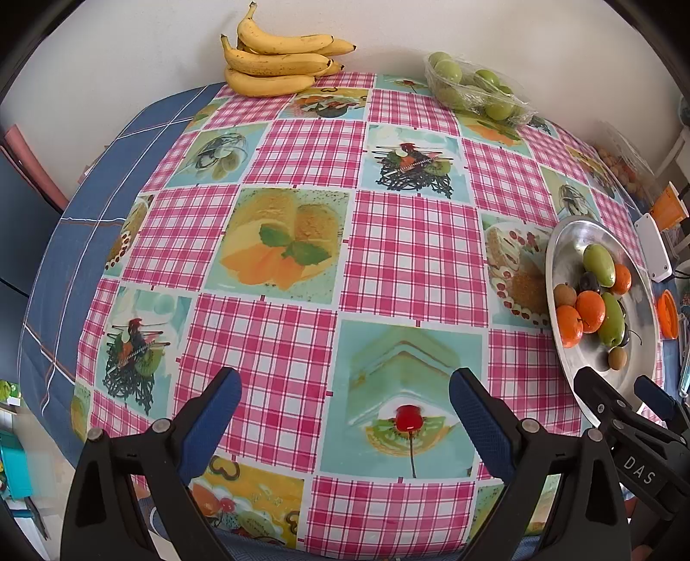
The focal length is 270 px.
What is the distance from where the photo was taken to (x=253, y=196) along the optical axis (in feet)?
0.802

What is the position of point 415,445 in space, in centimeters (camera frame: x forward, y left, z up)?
(16.3, -5.1, -10.6)

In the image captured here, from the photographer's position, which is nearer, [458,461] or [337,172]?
[458,461]

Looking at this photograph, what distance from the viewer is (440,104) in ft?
1.044

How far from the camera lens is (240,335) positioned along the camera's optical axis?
0.196m

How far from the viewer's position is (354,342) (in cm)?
19.3

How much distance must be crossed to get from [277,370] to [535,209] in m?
0.320

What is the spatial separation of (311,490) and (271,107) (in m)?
0.458

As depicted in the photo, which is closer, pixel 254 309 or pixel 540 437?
pixel 540 437

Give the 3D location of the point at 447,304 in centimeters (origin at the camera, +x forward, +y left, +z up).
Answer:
(20.1, -8.3, -0.6)

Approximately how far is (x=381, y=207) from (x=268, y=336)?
0.496ft

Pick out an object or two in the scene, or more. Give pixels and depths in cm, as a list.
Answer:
- checked tabletop [410, 259]: 21.7 cm

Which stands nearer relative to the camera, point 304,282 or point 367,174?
point 304,282

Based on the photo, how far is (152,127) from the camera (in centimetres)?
33.9

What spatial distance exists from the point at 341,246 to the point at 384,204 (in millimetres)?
62

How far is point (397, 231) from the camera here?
0.227 m

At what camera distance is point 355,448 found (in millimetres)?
164

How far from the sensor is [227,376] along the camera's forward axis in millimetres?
96
